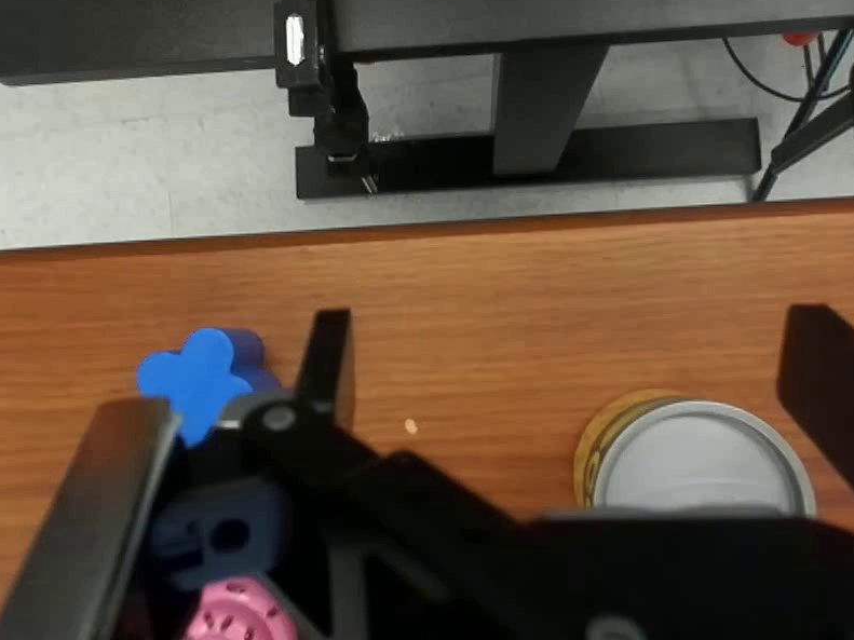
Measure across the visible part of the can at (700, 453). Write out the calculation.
True span ≈ 8.0 cm
Edge pixels: (576, 450), (798, 456)
Apparent span = √((798 - 576)² + (456 - 450)²) = 222 px
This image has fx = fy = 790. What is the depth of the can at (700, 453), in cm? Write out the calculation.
Distance from the camera = focal length · true span / apparent span = 790 · 8.0 / 222 = 28.5 cm
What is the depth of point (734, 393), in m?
0.31
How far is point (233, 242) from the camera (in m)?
0.33
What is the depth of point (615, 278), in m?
0.32
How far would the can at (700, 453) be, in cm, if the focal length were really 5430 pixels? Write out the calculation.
Distance from the camera = focal length · true span / apparent span = 5430 · 8.0 / 222 = 195.7 cm
